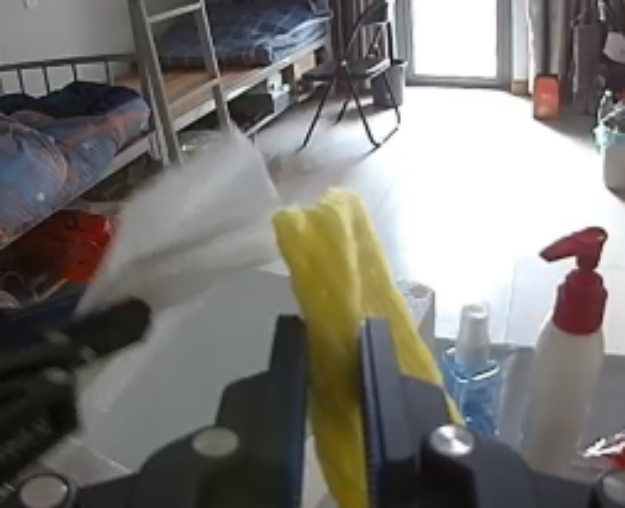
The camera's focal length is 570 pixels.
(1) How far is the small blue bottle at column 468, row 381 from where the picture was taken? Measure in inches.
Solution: Approximately 13.0 inches.
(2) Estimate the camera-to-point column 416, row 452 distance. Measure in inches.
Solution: Approximately 3.1 inches.
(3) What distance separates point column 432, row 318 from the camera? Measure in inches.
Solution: Approximately 10.9 inches.
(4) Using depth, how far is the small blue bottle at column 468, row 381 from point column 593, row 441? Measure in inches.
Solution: Approximately 5.0 inches.
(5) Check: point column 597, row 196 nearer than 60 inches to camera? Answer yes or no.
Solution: No.
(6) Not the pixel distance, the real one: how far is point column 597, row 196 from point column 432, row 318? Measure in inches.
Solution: Approximately 87.2 inches.
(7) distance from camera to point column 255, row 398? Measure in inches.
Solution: Approximately 3.7 inches.
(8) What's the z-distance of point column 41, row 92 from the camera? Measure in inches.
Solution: Approximately 90.5 inches.
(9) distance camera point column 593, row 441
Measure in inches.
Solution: Approximately 14.1 inches.
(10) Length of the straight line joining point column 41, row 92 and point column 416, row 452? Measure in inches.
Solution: Approximately 104.7 inches.
